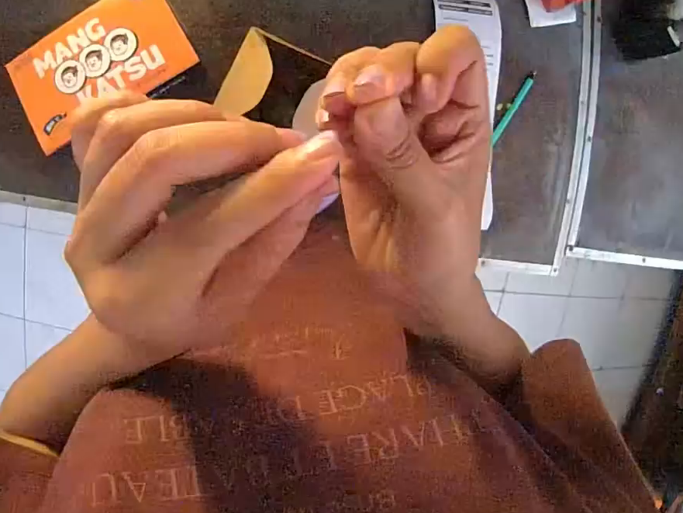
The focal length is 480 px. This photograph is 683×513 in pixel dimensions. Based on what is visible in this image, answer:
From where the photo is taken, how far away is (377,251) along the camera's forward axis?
20.3 cm

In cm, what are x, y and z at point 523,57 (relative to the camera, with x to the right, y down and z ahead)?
(22.5, -22.4, 50.4)

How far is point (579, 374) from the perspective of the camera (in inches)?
11.63

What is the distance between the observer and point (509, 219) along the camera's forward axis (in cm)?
54.9

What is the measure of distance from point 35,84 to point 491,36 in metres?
0.474

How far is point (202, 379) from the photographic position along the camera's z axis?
0.225m

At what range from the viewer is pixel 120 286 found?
12.5 cm

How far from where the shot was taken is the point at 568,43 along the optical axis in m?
0.511

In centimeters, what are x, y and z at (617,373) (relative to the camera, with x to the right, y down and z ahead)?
(108.7, 48.1, 160.6)

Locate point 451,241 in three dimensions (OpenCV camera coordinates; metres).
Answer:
(0.042, -0.005, 0.180)

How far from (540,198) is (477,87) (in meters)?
0.427

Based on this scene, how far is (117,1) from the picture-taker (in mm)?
359

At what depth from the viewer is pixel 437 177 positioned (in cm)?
16.1

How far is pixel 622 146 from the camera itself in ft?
1.813
